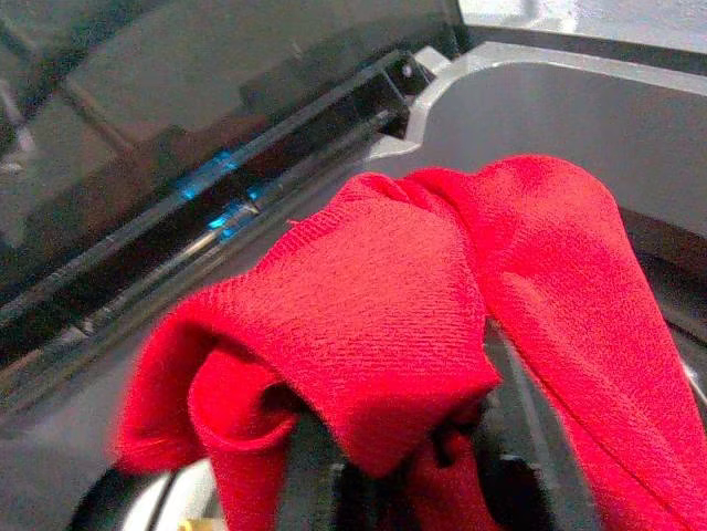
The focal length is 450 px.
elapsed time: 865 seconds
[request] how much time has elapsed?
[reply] 865 seconds have elapsed.
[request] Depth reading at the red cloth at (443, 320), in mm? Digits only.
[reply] 65
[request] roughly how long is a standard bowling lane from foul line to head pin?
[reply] about 60 feet
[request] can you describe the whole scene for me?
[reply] a folded red fabric fills much of the view, partly covering some dark gripper parts near the bottom. behind it is a smooth grey surface with a lighter rim, and a dark shiny panel with small blue glints sits on the left. the image is a bit blurry and grainy.
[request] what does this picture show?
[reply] a bunched-up red cloth in front of a dark gripper, with grey and black surfaces behind it.
